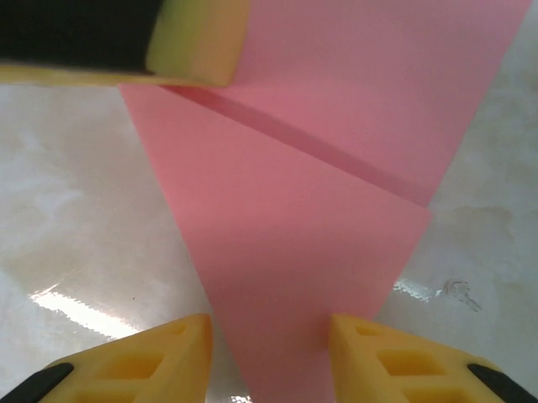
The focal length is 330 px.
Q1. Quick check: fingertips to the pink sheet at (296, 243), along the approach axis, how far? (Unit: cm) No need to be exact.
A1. about 2 cm

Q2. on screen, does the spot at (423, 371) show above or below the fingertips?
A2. below

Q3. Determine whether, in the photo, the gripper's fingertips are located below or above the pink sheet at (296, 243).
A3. below

